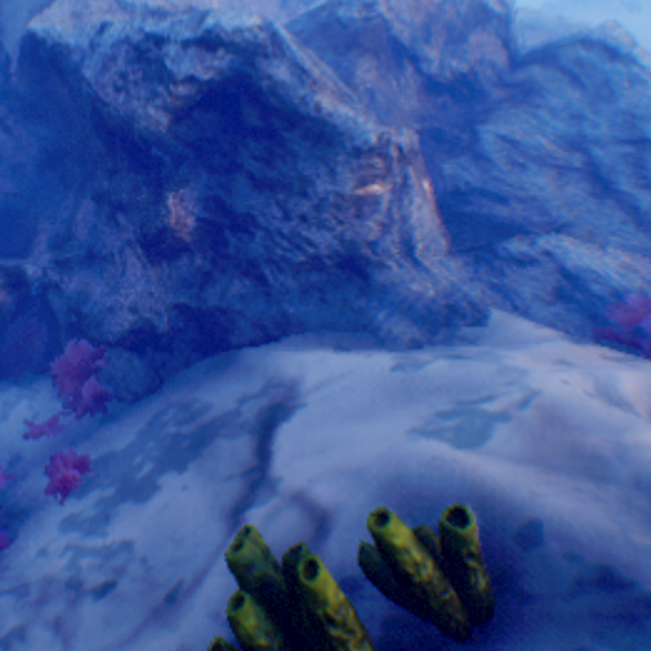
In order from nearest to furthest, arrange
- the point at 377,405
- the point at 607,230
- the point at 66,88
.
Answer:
1. the point at 377,405
2. the point at 66,88
3. the point at 607,230

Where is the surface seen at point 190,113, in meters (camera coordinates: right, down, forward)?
(-1.11, -1.76, 6.36)

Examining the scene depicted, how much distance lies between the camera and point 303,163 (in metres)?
6.46

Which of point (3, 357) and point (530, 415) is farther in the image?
point (3, 357)

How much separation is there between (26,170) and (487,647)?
6.33 meters

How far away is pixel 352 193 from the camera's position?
6.39 m

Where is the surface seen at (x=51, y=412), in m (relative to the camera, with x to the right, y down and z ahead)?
(-2.36, 0.75, 6.64)

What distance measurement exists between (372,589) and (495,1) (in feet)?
22.0

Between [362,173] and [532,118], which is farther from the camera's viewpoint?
[532,118]

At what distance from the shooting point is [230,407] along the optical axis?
561cm

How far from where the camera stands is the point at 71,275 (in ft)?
22.2

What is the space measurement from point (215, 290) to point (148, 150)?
4.35ft

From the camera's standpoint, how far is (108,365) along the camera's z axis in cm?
668

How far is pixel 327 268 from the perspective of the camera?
6.54 metres

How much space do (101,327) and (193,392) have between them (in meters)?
1.15

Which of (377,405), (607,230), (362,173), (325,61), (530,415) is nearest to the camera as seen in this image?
(530,415)

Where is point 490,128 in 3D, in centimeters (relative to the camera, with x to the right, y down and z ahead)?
(153, -196, 815)

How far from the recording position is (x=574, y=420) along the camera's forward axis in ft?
13.5

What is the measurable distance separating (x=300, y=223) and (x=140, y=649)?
138 inches

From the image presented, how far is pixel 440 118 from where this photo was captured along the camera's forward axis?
8.40 metres

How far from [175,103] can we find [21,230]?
8.84 feet

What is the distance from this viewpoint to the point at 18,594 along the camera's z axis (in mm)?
4883

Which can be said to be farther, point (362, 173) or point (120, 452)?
point (362, 173)
